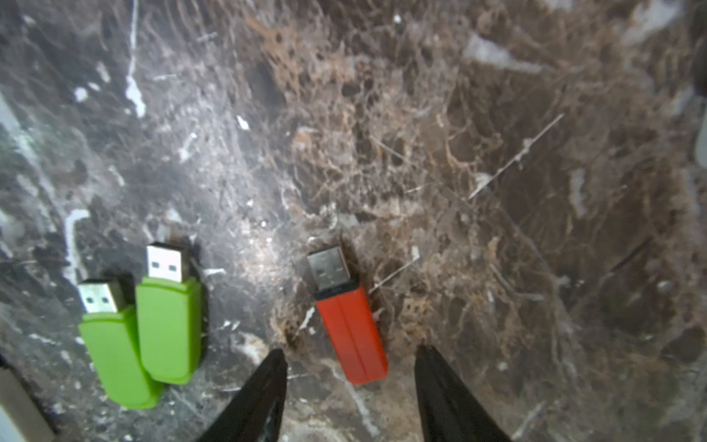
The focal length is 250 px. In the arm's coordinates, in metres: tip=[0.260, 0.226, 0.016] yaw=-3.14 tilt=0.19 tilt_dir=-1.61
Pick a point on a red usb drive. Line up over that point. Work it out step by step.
Red usb drive: at (342, 302)
Spot straight below the gripper: (354, 360)
Gap right in the picture: about -0.004 m
Gap up in the picture: about 0.025 m
Picture right, in the arm's axes = (cos(yaw), sin(yaw)) = (cos(-3.14), sin(-3.14)) = (-1.000, -0.002)
Picture up, in the arm's axes = (-sin(yaw), cos(yaw)) = (0.002, -1.000)
Move = gap right * picture right + gap up * picture up = -0.004 * (-1.000, -0.002) + 0.025 * (0.002, -1.000) = (0.004, -0.025) m
Goal = tip + move = (0.260, 0.226) + (0.004, -0.025) = (0.264, 0.201) m
Distance to move = sqrt(0.004^2 + (-0.025)^2) = 0.025 m
Already lined up (within 0.02 m)? 0.025 >= 0.02, so no
